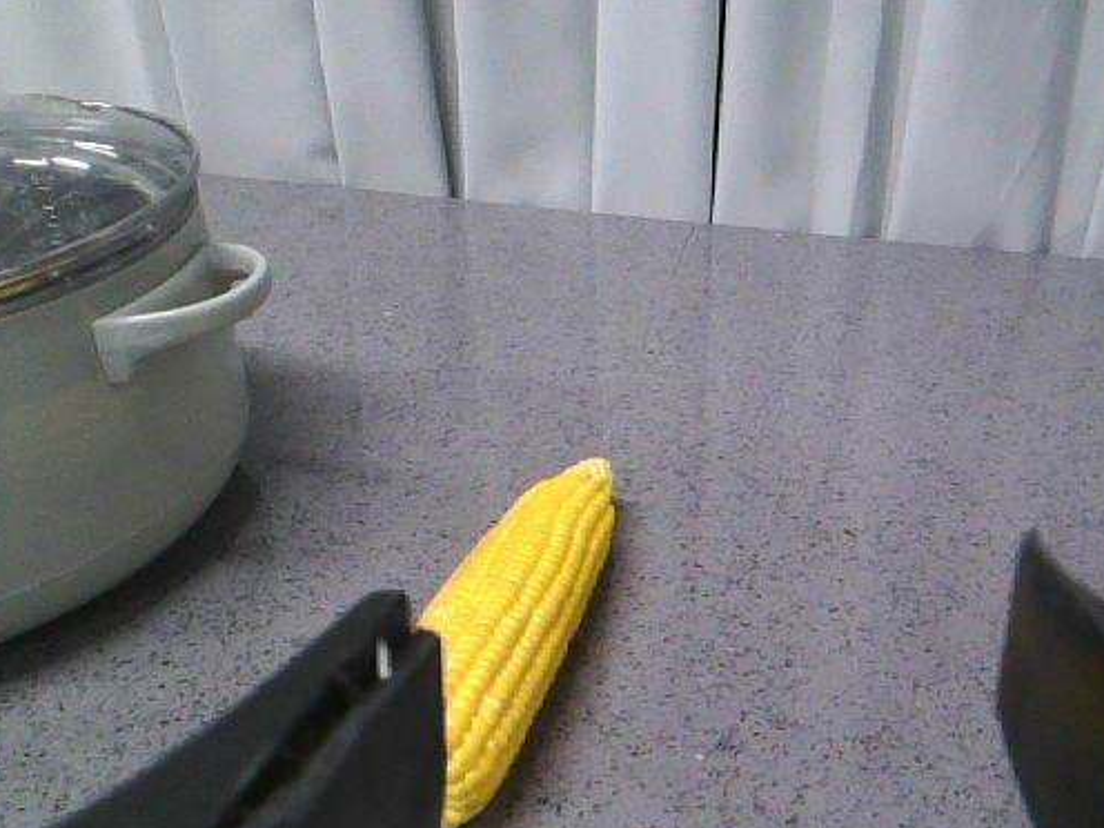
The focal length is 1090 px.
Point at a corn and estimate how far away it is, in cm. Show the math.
Pixel: (506, 615)
Edge pixels: (433, 600), (559, 662)
Size in pixels = sqrt((559 - 433)^2 + (662 - 600)^2) = 140 px
Actual size ≈ 4.7 cm
Depth = focal length * actual size / size in pixels = 1090 * 4.7 / 140 = 36.6 cm
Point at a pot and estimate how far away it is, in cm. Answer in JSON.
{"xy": [114, 297], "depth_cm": 37.3}
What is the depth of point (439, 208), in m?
0.81
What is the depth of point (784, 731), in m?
0.38
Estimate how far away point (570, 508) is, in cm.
42.2
